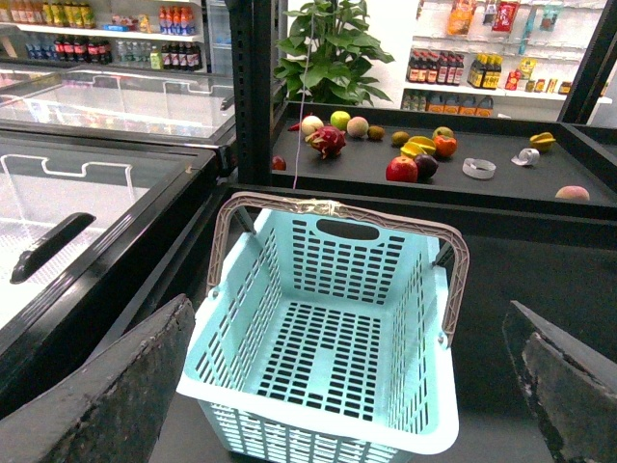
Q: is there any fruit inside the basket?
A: no, it's empty
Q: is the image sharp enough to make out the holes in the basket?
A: Yes, the image is sharp and the holes are clearly visible.
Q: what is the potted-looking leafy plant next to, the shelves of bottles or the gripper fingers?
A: the shelves of bottles
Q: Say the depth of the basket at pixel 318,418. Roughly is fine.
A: 0.34 metres, roughly.
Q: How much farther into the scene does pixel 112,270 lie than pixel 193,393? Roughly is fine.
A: That's about 0.20 metres.
